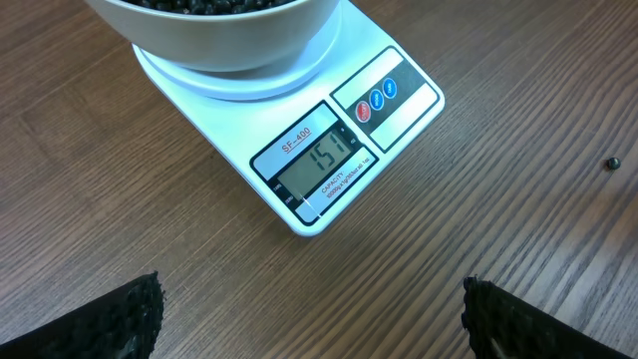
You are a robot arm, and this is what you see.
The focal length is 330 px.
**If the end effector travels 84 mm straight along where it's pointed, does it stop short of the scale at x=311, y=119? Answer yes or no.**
Yes

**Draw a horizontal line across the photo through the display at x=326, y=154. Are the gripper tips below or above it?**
In the photo, the gripper tips are below the display at x=326, y=154.

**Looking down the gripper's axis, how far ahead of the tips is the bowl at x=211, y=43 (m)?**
0.087 m.

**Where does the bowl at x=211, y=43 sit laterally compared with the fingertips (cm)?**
From here, 4.8 cm left.

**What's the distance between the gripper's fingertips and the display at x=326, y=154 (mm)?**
Distance is 127 mm.

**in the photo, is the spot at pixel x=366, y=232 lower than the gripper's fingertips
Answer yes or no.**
No.

